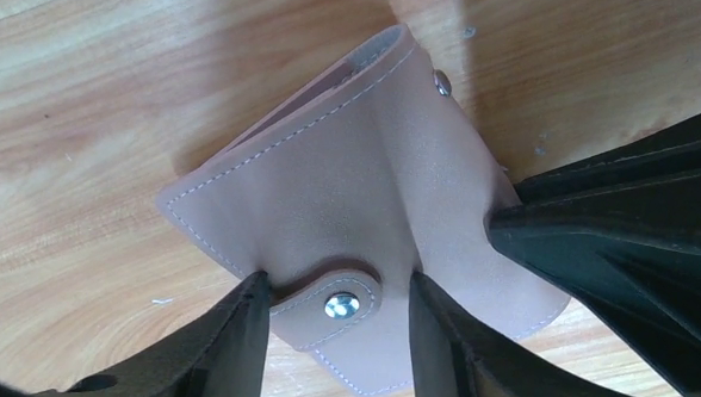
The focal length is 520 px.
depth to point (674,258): 9.3 cm
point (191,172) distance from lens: 13.2 cm
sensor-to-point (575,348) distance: 19.2 cm
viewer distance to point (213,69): 12.7 cm
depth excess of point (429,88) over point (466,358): 3.7 cm
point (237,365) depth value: 9.9 cm
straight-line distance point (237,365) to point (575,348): 14.4 cm
